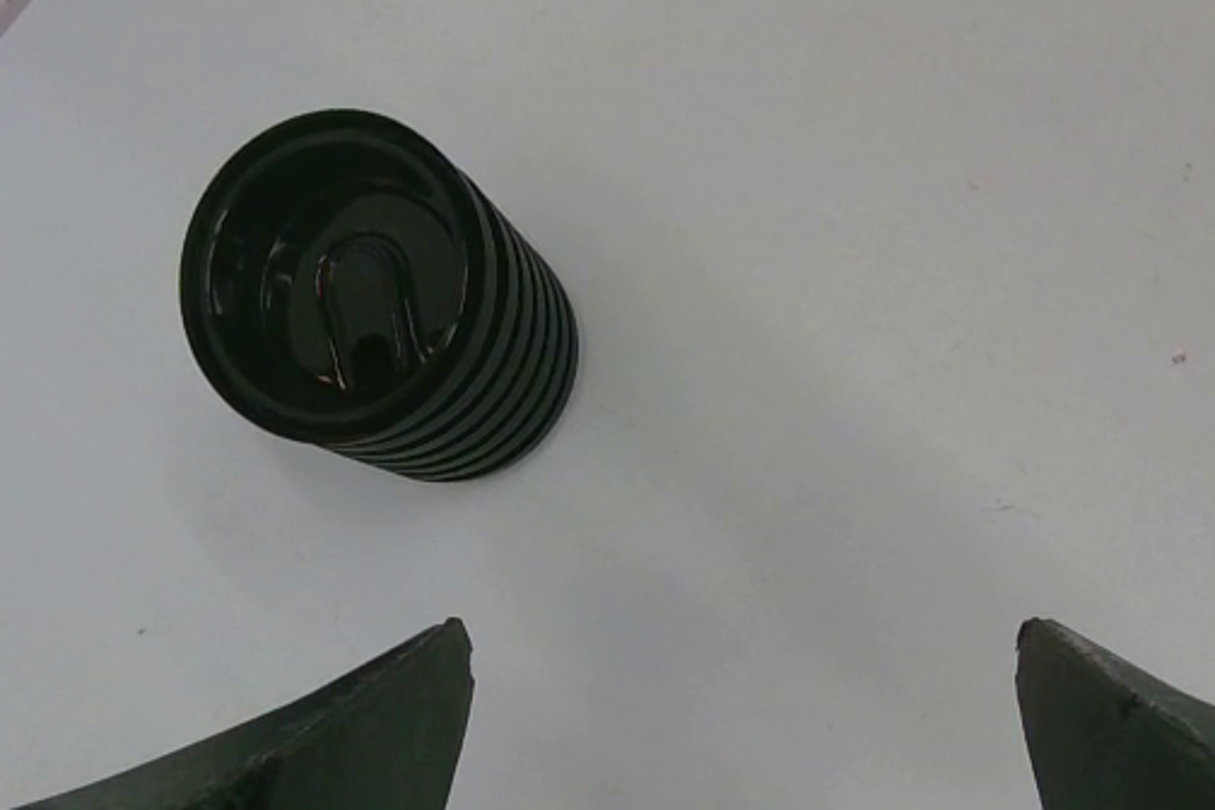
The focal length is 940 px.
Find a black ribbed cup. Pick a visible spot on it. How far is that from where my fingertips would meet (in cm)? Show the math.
Where the fingertips would meet: pixel (739, 650), depth: about 14.9 cm
Black ribbed cup: pixel (370, 312), depth: about 27.1 cm
Forward = object depth - fingertip depth = 27.1 - 14.9 = 12.2 cm
Right of the fingertips: about -10.8 cm
Down from the fingertips: about -8.3 cm
Distance = sqrt(forward^2 + right^2 + down^2) = sqrt(12.2^2 + (-10.8)^2 + (-8.3)^2) = 18.3 cm
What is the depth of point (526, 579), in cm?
33.1
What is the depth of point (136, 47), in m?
0.386
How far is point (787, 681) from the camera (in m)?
0.309
